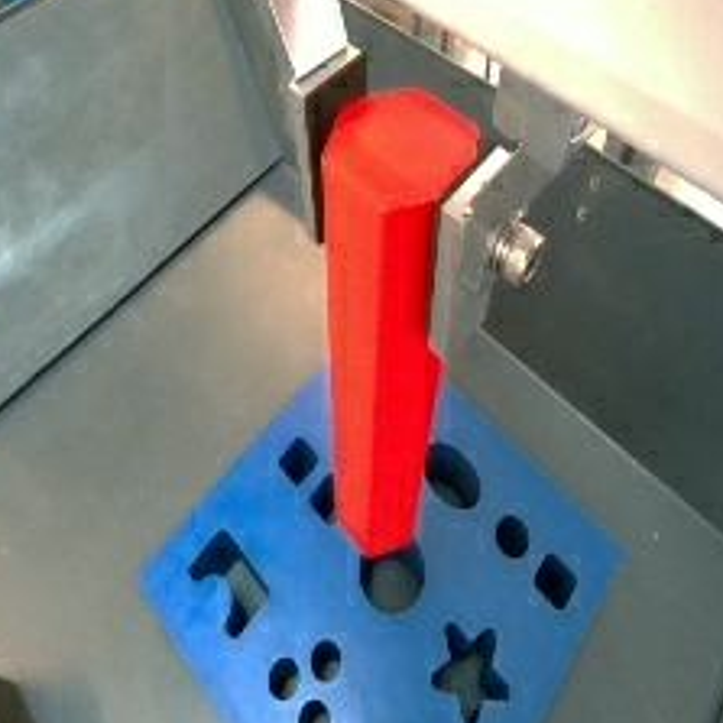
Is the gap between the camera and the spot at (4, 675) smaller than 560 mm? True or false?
true
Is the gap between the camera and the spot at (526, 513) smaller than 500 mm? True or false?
true
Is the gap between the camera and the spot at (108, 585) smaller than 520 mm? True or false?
true
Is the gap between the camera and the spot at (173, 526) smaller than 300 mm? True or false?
false
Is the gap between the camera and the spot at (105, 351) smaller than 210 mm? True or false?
false
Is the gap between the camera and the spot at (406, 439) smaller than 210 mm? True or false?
true
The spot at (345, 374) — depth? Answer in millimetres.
approximately 154 mm
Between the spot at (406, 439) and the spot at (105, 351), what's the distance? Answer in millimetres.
approximately 400 mm
